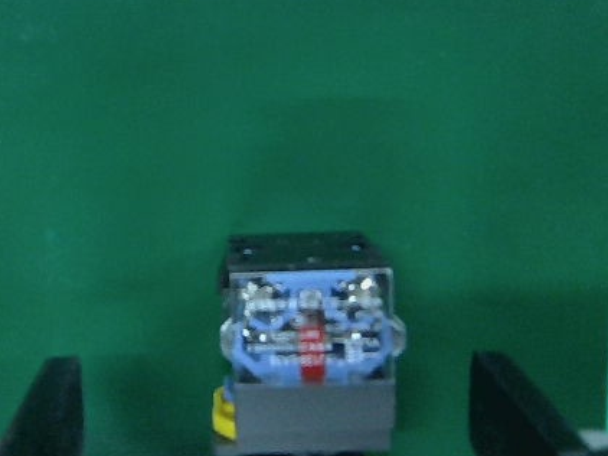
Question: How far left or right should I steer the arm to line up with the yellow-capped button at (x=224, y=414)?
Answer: 0.5 inches to the left

